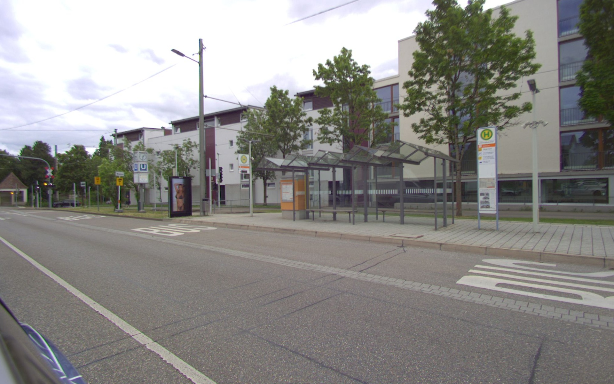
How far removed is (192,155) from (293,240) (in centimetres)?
3436

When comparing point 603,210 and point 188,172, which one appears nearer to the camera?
point 603,210

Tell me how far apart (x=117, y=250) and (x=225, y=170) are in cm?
2932

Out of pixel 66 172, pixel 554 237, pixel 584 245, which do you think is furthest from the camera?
pixel 66 172

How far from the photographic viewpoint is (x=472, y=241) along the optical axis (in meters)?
7.97

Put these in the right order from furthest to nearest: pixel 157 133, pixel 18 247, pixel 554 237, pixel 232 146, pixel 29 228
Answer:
pixel 157 133
pixel 232 146
pixel 29 228
pixel 18 247
pixel 554 237

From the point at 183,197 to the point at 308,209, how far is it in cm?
866

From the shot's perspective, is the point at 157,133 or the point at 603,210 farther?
the point at 157,133

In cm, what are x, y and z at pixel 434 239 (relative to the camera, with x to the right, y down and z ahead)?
(347, 124, 839)

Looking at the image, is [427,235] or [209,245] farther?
[209,245]

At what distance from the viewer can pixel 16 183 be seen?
60387mm

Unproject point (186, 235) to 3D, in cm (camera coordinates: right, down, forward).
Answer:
(-443, 166, 1225)

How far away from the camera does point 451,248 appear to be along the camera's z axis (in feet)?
25.5

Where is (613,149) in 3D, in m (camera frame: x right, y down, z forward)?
(19.65, -2.54, 20.12)

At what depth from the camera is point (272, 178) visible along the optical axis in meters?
34.8

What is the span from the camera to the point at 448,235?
9080mm

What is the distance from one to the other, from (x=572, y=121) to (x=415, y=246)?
60.2 feet

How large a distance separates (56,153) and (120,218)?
188 feet

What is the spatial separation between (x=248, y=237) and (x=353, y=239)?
364 cm

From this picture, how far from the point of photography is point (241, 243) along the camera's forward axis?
10008mm

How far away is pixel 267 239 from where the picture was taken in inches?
413

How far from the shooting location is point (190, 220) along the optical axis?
16393 millimetres

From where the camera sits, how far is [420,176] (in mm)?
25336
